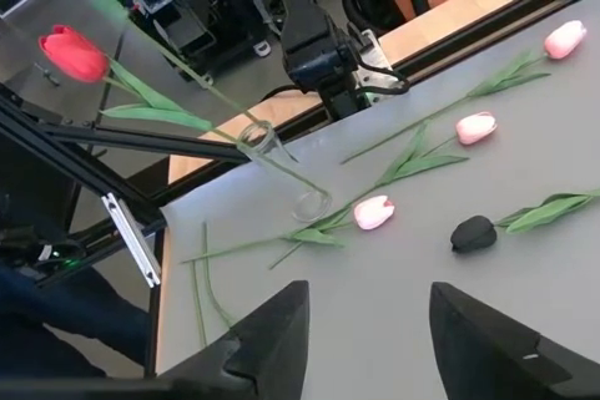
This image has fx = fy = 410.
What is the true length of the red tulip at pixel (x=74, y=54), not its size in pixels?
A) 3.3 cm
B) 5.1 cm
C) 7.8 cm
D) 2.2 cm
=> B
Is the breadth of the black tulip at pixel (x=473, y=237) smaller than 2 cm?
A) Yes
B) No
=> B
Edge to edge, how wide is the red tulip at pixel (x=74, y=54)?
A) 5.3 cm
B) 3.2 cm
=> B
Which is the closer of the two, the black tulip at pixel (x=473, y=237) or the red tulip at pixel (x=74, y=54)?
A) the red tulip
B) the black tulip
=> A
So how far away from us is the pink tulip at pixel (x=564, y=39) in this picture?
A) 32.4 cm
B) 48.0 cm
C) 71.2 cm
=> B
